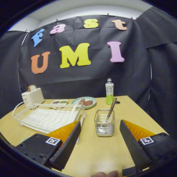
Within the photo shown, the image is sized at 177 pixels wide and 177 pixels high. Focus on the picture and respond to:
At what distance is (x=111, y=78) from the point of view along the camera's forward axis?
2.687ft

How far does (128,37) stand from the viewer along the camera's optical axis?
0.670 meters

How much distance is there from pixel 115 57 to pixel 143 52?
38.8 cm

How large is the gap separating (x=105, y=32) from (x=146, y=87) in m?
0.930

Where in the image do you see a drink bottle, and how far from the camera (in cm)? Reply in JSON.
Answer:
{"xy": [109, 92], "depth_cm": 54.3}

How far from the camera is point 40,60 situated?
799 millimetres

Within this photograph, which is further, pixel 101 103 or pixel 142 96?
pixel 142 96

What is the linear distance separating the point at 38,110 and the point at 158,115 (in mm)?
1145

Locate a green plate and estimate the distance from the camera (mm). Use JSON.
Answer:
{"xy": [93, 99], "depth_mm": 668}

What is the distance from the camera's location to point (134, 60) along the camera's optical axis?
29.46 inches

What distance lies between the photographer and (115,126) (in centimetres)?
29.7

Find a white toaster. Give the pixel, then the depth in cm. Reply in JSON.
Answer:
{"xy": [33, 96], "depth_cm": 56.2}

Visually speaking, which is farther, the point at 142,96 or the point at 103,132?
the point at 142,96

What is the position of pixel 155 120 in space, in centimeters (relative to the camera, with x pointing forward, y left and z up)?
(57.7, -74.5, -42.6)

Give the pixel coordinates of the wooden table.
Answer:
(98,152)

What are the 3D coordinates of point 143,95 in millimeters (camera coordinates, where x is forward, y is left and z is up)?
(808, -670, -98)

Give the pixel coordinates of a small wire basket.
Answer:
(104, 131)

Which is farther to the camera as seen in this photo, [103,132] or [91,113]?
[91,113]

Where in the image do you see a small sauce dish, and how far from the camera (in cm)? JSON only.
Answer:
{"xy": [59, 101], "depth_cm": 70.4}

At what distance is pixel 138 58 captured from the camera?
72.7 centimetres

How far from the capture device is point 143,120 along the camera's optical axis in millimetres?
280

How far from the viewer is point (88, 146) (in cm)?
20.0

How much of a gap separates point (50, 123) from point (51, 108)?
0.824 feet
